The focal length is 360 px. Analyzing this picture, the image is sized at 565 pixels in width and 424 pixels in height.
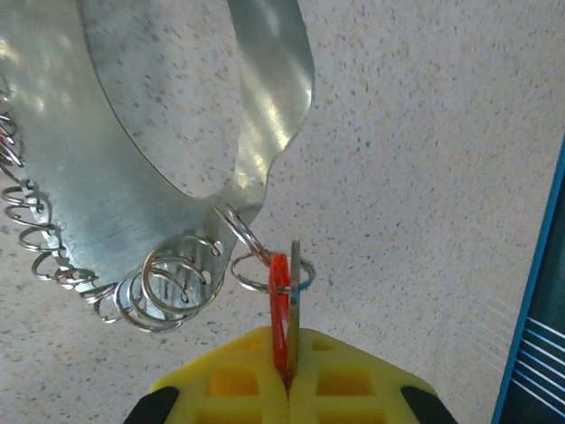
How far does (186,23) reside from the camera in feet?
0.584

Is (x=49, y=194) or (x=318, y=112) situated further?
(x=318, y=112)

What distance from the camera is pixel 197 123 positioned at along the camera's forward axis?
195 mm

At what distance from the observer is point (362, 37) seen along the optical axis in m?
0.224

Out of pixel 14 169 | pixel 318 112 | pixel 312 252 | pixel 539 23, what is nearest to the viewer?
pixel 14 169

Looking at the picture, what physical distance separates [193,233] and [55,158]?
78 millimetres

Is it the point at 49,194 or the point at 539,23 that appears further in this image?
the point at 539,23

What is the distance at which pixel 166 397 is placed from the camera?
0.060 meters

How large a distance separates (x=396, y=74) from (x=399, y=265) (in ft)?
0.514

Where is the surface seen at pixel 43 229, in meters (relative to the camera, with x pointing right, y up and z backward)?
(-0.120, -0.009, -0.177)

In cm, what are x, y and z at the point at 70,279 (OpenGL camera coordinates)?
(-11.4, -3.7, -18.9)

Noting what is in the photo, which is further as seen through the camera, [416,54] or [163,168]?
[416,54]

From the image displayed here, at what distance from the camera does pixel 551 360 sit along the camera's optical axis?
45.8cm

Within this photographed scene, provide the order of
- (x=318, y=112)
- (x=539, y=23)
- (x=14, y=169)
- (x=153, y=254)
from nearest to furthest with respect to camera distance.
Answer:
1. (x=14, y=169)
2. (x=153, y=254)
3. (x=318, y=112)
4. (x=539, y=23)

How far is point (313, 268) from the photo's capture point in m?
0.257

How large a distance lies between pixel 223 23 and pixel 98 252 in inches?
5.46

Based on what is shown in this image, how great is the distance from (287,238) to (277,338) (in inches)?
6.74

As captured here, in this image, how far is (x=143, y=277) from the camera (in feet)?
0.640

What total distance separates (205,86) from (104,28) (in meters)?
0.053

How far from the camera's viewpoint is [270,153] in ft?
0.724

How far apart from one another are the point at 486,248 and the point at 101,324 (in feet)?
1.160

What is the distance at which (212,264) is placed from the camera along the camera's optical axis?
0.218 metres

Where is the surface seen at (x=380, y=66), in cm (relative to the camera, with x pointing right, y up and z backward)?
(6.5, 9.7, -23.7)
